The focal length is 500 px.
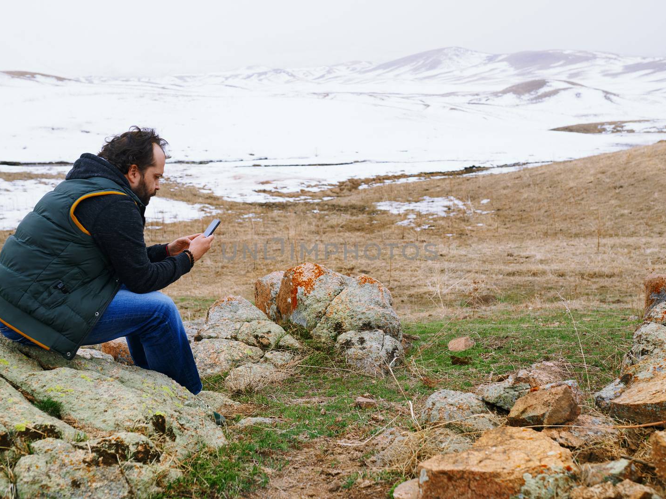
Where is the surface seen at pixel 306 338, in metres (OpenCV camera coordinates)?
(-0.37, 1.27, 7.06)

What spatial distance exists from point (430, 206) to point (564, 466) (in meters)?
22.2

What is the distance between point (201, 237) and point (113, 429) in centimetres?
173

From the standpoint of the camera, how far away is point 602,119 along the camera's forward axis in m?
79.1

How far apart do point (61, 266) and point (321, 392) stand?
10.3 ft

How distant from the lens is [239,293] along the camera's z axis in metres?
12.5

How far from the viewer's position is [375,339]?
21.0ft

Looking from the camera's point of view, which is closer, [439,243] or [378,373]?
[378,373]

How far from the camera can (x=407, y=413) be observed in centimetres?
461

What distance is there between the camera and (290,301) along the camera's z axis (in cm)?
762

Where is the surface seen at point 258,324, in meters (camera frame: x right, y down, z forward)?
(-1.06, 1.06, 7.02)

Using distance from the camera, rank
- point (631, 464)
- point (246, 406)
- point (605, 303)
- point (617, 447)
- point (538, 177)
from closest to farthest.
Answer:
point (631, 464), point (617, 447), point (246, 406), point (605, 303), point (538, 177)

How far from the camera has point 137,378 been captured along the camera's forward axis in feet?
12.8

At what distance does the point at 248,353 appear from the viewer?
635 centimetres

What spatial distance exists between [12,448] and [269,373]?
3.34 metres

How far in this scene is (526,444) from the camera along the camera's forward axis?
298 cm

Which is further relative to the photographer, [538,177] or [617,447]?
[538,177]

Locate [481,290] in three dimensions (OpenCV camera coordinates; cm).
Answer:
(337, 92, 1138)

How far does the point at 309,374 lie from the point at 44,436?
3.53 meters

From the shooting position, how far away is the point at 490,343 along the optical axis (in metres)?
6.85

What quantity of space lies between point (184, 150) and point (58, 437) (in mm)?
42871

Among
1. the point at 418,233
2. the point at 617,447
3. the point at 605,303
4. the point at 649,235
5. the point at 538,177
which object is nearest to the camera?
the point at 617,447

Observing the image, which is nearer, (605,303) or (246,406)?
(246,406)
